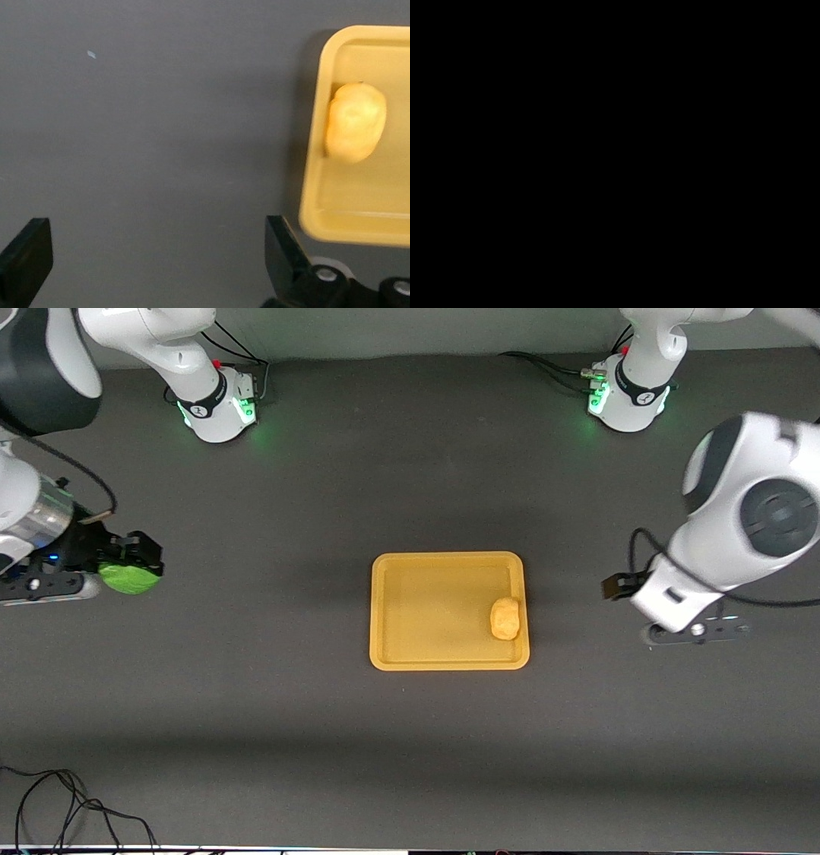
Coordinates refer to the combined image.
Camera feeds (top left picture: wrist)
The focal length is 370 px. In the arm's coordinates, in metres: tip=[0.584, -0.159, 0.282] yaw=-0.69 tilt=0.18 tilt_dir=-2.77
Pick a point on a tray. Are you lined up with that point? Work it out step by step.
Tray: pixel (406, 226)
Where the gripper would land: (194, 95)
Gap right in the picture ≈ 0.265 m
Gap up in the picture ≈ -0.165 m
Picture right, in the arm's axes = (cos(yaw), sin(yaw)) = (cos(-0.69), sin(-0.69)) = (0.771, -0.637)
Picture up, in the arm's axes = (-sin(yaw), cos(yaw)) = (0.637, 0.771)
Move = gap right * picture right + gap up * picture up = 0.265 * (0.771, -0.637) + (-0.165) * (0.637, 0.771) = (0.099, -0.296) m
Target = tip + move = (0.584, -0.159) + (0.099, -0.296) = (0.683, -0.455) m
Length of the move = sqrt(0.099^2 + (-0.296)^2) = 0.312 m
Lined up (within 0.02 m)? 0.312 >= 0.02, so no
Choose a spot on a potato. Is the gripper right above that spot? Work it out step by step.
Potato: pixel (356, 121)
Where the gripper would land: (194, 95)
Gap right in the picture ≈ 0.175 m
Gap up in the picture ≈ -0.016 m
Picture right, in the arm's axes = (cos(yaw), sin(yaw)) = (cos(-0.69), sin(-0.69)) = (0.771, -0.637)
Picture up, in the arm's axes = (-sin(yaw), cos(yaw)) = (0.637, 0.771)
Move = gap right * picture right + gap up * picture up = 0.175 * (0.771, -0.637) + (-0.016) * (0.637, 0.771) = (0.125, -0.124) m
Target = tip + move = (0.584, -0.159) + (0.125, -0.124) = (0.709, -0.283) m
Length of the move = sqrt(0.125^2 + (-0.124)^2) = 0.176 m
Lined up (within 0.02 m)? 0.176 >= 0.02, so no
